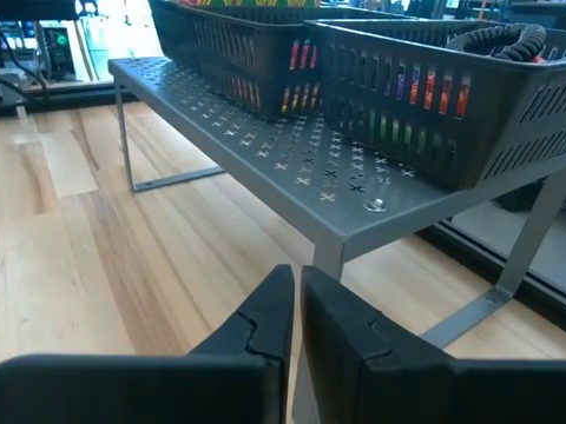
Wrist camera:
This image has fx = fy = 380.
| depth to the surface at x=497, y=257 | 33.2 centimetres |
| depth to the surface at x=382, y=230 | 13.9 centimetres |
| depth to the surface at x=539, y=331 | 28.3 centimetres |
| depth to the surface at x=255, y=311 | 7.4 centimetres |
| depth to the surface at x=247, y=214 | 38.1 centimetres |
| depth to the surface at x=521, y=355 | 26.4 centimetres |
